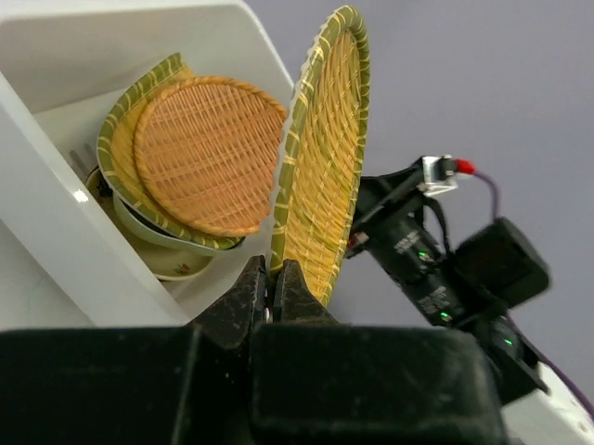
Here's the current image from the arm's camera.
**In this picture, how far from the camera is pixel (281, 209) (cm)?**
about 13.2 cm

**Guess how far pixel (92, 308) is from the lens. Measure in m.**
about 0.308 m

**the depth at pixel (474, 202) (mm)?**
about 548 mm

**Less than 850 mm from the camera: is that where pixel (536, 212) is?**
yes

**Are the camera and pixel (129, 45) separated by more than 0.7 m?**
no

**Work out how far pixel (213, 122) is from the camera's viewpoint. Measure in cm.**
about 40.6 cm

